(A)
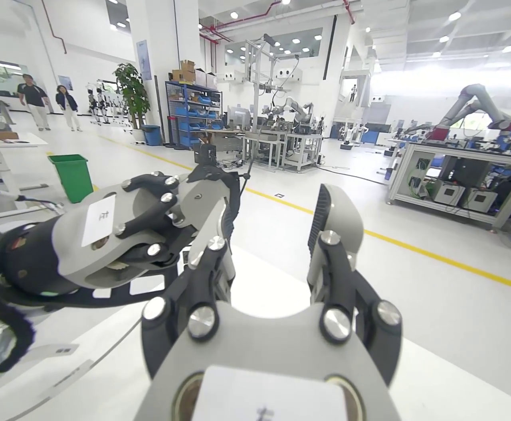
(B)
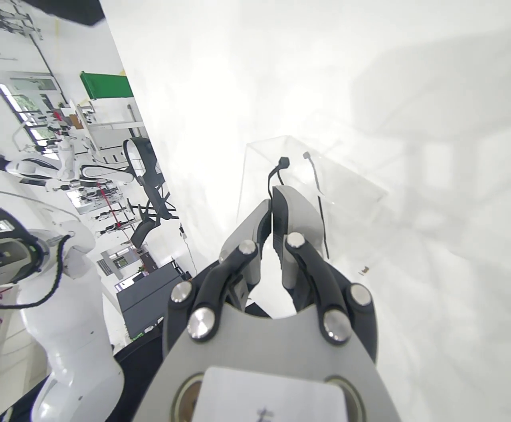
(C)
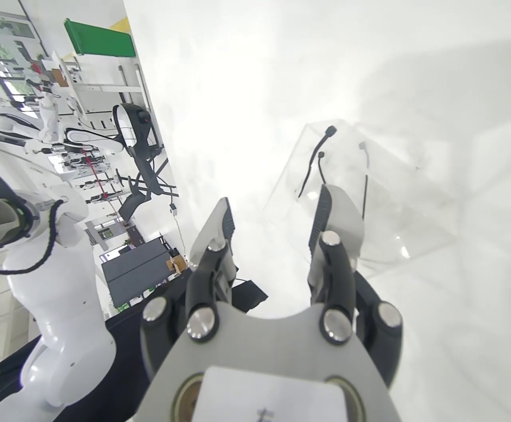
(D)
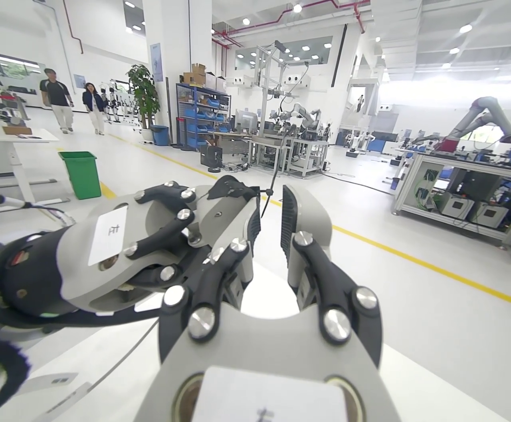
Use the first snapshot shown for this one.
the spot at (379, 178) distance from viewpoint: 4.15 meters
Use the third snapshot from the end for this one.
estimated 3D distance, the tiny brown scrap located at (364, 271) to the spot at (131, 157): 2.98 meters
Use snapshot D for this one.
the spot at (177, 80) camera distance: 4.42 meters
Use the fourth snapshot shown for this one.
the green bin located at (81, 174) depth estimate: 1.84 meters
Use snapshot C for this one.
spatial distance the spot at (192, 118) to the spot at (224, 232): 0.25 meters
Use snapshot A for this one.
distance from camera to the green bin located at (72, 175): 1.81 meters
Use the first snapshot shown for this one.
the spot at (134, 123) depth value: 4.62 meters
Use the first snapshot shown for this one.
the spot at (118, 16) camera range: 5.05 meters
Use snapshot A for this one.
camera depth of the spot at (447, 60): 4.84 meters
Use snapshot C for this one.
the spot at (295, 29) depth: 0.13 meters
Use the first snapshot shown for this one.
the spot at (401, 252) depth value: 1.72 meters
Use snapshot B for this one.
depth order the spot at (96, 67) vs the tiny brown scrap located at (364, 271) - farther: the spot at (96, 67)
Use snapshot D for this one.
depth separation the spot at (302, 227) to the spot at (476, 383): 0.79 meters
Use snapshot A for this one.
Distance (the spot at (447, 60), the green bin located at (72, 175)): 8.28 meters
